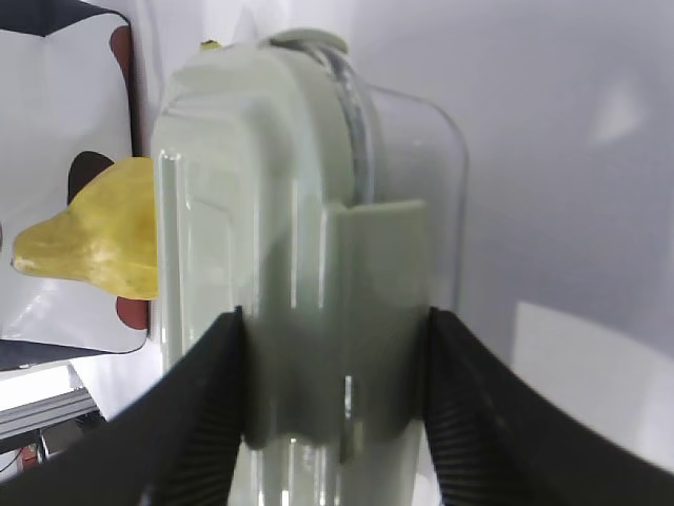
Which is nearer to the camera, would you say: the spot at 463,294 or the spot at 203,79? Tell me briefly.

Going with the spot at 203,79.

In this photo, does the spot at 301,407 lie less than 5 centimeters from the point the shot was taken from? (Y/N)

N

please estimate depth for the spot at 226,443
Tell me briefly.

Depth: 9.3 centimeters.

How far does the spot at 585,264 lie from the point of view of this shot? Tell me briefly.

About 12.7 centimeters.

what depth is the spot at 634,99 at
Tell me briefly.

Estimated at 11.4 centimeters.

How far is the spot at 273,108 from me, looking through this camera? Tell me briefly.

Depth: 9.8 centimeters.

How far are the spot at 203,79 and the spot at 301,407 from each other? Tell me briefly.

They're about 7.9 centimeters apart.

